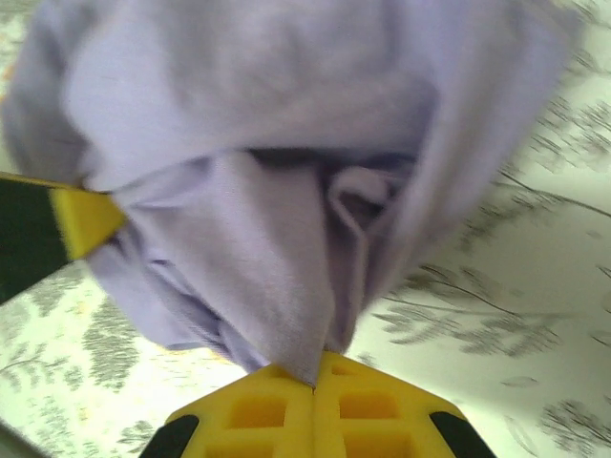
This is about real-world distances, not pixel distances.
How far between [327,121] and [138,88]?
7.5cm

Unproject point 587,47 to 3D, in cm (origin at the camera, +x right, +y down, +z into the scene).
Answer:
(11.2, -7.3, 14.8)

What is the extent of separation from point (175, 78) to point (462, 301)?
5.64 inches

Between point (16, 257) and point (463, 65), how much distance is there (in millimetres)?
202

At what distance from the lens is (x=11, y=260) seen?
6.38 inches

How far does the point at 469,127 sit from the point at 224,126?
93mm

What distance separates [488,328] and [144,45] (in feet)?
0.568

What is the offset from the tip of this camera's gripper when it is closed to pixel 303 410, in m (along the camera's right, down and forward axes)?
(-0.002, -0.004, -0.029)

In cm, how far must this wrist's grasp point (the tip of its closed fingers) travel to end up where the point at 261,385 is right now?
2.2

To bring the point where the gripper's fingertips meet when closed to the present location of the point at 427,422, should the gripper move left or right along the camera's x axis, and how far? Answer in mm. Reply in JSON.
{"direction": "right", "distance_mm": 18}

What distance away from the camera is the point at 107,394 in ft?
0.786

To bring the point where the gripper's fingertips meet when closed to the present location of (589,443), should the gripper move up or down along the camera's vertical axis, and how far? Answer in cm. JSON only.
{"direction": "down", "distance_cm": 3.7}

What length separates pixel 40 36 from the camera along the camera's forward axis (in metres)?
0.276

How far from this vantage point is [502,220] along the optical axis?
151mm

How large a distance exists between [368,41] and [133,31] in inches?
3.73

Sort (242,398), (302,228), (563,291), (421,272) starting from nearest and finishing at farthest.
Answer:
(242,398)
(302,228)
(563,291)
(421,272)

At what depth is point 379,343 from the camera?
0.165 meters

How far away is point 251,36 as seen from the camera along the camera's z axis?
0.149 metres

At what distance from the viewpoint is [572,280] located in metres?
0.136

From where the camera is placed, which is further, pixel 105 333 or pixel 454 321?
pixel 105 333

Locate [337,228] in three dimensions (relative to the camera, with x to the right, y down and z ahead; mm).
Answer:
(11, 0, 136)

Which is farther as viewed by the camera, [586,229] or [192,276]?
[586,229]

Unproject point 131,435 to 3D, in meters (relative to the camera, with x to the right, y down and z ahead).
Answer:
(-0.107, 0.125, 0.223)

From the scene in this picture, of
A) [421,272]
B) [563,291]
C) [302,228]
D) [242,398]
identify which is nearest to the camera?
[242,398]

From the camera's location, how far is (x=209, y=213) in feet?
0.412

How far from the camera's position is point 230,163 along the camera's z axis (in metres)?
0.129

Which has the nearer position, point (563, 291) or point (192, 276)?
point (192, 276)
